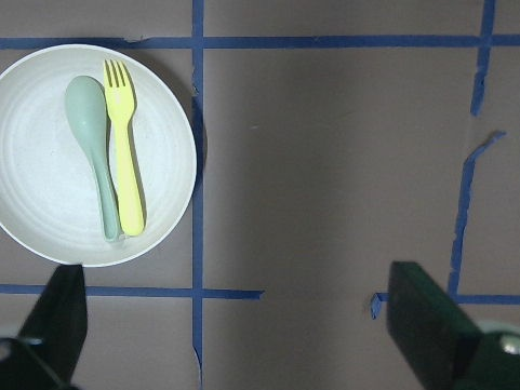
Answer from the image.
What lateral and vertical jog brings the TCP onto the line toward the fork at (119, 93)? A rough figure will do.
Approximately 9 cm to the left and 3 cm up.
Given the gripper's current pointing direction, how far ahead of the fingertips is the plate at (30, 166)? A rough figure will do.
30 cm from the fingertips.
How much further along its pointing direction must the tool tip go to reach the level of the fork at (119, 93)? A rough figure will do.
I'd say 28 cm.
From the jaws, how far left or right is the plate at (30, 166)? A rough figure will do.
17 cm to the left, roughly.
